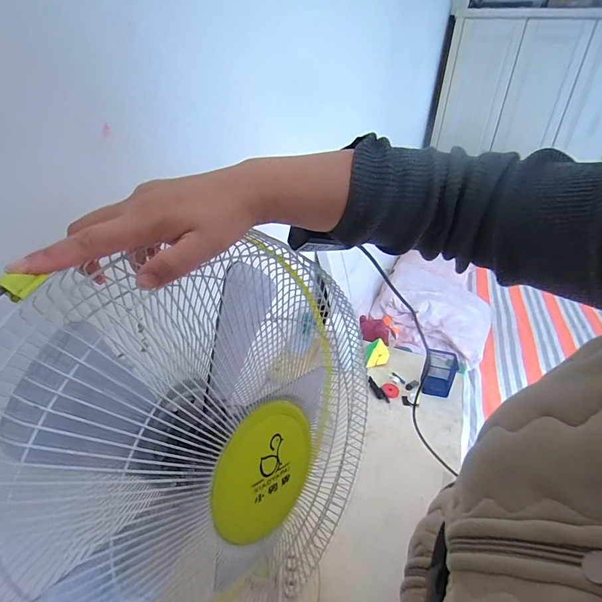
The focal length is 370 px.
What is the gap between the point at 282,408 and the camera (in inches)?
14.06

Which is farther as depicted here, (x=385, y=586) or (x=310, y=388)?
(x=385, y=586)

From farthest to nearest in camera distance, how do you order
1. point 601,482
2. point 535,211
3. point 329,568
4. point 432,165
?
point 329,568
point 432,165
point 535,211
point 601,482

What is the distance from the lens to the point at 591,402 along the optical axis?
0.218 m

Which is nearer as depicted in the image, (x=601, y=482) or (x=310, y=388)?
(x=601, y=482)

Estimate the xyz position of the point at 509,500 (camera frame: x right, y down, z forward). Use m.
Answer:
(0.133, 0.127, 0.236)

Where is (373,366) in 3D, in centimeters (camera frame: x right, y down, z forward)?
(20.4, 18.5, 104.7)

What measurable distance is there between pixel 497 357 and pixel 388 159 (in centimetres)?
148.0

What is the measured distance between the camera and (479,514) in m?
0.252

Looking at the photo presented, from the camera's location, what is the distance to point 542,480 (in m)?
0.224

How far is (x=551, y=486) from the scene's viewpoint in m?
0.218

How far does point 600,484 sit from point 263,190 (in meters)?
0.278

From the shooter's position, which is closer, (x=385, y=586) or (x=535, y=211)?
(x=535, y=211)

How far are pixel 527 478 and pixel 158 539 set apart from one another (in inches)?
13.67

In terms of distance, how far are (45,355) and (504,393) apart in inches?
60.91

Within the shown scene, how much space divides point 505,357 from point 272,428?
1.497m

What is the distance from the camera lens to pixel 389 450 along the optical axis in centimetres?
82.0

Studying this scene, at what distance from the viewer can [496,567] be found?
223 millimetres

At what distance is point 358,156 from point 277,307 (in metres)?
0.221

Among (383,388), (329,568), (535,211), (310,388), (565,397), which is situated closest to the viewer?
(565,397)

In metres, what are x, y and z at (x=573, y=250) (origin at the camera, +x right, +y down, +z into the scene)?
(0.199, -0.037, 0.270)

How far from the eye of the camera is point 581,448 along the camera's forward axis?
21.1cm

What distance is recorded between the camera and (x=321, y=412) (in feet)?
1.767
